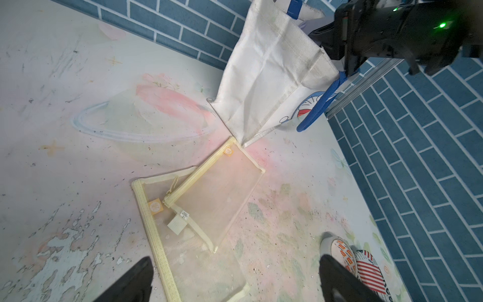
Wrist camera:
For the canvas bag at (280, 72), give the up-or-down offset from the gripper's boresight in the wrist image. [inches] No need to be exact.
=> up 3
how much do we shift the wrist sideways to center the fingers on the canvas bag at (280, 72)
[inches] No need to be exact.
=> right 3
Approach-axis distance from fingertips to the canvas bag at (280, 72), please. [inches] No need to be exact. Leave out the unit.
=> 11
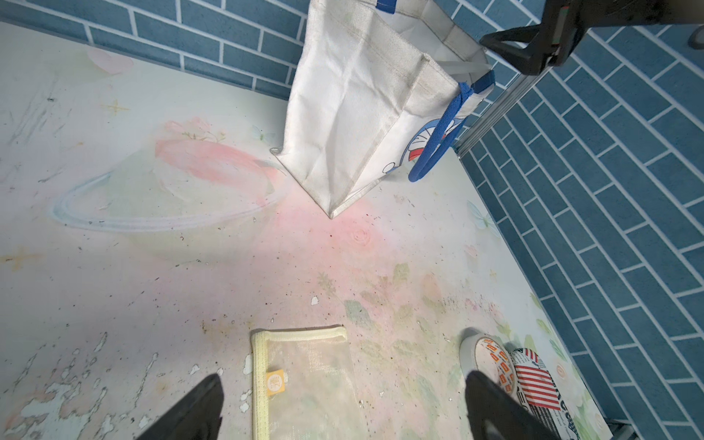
For the canvas bag at (372, 98), give the up-or-down offset from the gripper's boresight in the wrist image. [inches] No need to be exact.
=> up 4
Approach-axis distance from fingertips to the canvas bag at (372, 98), please. [inches] No need to be exact. Leave out the unit.
=> 11
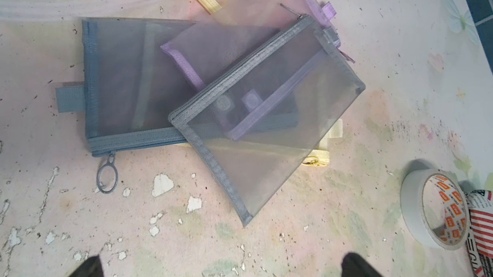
Approach-axis distance from fingertips to the grey pouch at (251, 147), please. [inches] No need to be exact. Leave out the unit.
=> 7
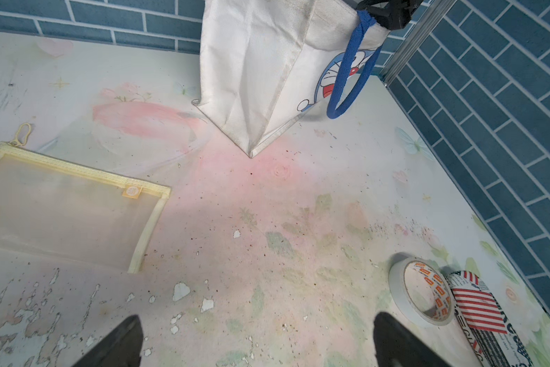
Approach-axis distance from fingertips to the canvas bag at (280, 26), please. [inches] No need to be exact. Leave out the unit.
=> 11
